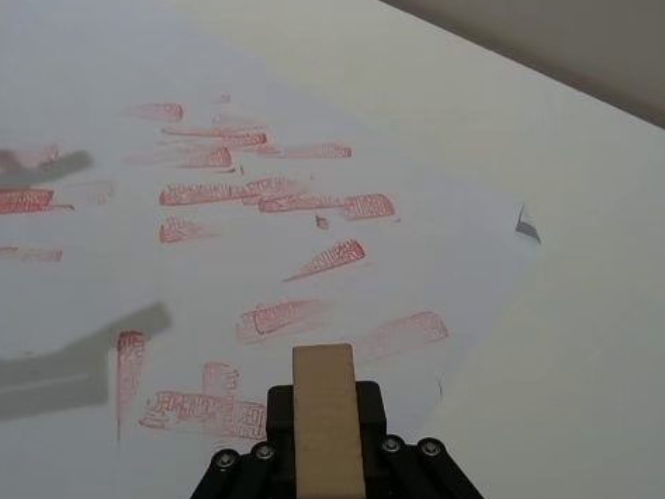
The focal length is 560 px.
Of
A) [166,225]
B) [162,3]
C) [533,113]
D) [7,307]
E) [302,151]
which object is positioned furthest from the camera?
[162,3]

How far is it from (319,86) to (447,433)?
0.171 metres

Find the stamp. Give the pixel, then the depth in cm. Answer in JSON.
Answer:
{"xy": [325, 416], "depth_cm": 14.7}

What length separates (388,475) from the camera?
14.0 centimetres

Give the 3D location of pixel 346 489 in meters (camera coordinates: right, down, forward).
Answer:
(0.003, 0.059, 0.134)

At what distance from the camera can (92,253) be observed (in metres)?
0.207

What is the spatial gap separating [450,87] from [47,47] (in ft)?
0.659

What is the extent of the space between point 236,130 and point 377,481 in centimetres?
16.8

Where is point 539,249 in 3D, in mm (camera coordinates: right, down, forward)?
(84, 0, 230)

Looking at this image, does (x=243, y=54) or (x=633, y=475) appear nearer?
(x=633, y=475)

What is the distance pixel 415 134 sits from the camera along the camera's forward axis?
10.20 inches

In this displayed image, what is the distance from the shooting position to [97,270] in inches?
8.01

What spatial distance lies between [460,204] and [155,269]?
0.128 metres

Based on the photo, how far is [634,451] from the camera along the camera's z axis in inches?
7.34

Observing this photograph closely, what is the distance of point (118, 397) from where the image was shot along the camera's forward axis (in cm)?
17.9

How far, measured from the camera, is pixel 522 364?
20.0 centimetres

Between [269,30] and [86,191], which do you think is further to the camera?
[269,30]

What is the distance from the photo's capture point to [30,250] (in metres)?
0.205
